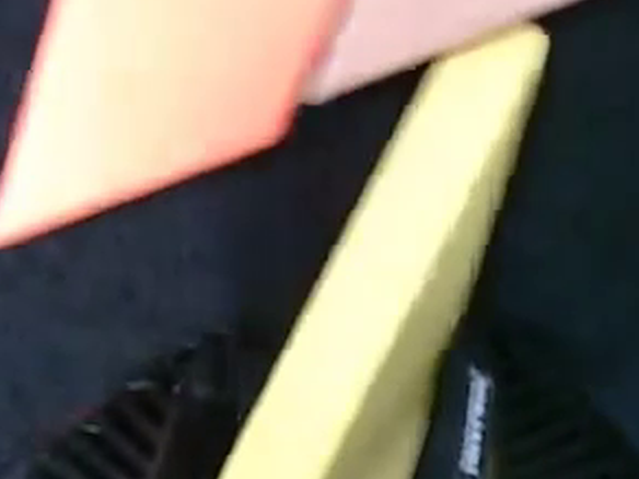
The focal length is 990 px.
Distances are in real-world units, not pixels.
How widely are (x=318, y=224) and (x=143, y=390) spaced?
2.8cm

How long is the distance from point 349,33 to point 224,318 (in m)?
0.042

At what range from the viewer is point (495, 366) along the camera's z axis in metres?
0.116

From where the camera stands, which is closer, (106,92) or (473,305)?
(106,92)

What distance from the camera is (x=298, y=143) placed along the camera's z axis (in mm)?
110

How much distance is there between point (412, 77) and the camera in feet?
0.349

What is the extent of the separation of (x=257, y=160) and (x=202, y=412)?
0.098 ft

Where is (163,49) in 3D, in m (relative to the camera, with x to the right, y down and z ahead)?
(-0.015, -0.019, 0.097)

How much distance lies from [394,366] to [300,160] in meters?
0.025

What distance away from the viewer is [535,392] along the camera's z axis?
11.1cm

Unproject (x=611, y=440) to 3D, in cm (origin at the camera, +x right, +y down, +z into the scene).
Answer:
(3.0, 2.1, 10.5)

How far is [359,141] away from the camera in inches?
4.35

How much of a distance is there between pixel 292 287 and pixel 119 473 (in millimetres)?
31

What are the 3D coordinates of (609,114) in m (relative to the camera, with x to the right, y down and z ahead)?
(0.032, -0.014, 0.109)

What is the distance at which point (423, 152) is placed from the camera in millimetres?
103

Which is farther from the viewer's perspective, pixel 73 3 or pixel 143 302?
pixel 143 302

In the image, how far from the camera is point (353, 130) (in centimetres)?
11.0

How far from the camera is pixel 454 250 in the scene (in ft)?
0.350

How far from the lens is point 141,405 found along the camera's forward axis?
4.36 inches

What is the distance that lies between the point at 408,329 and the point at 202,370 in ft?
0.086
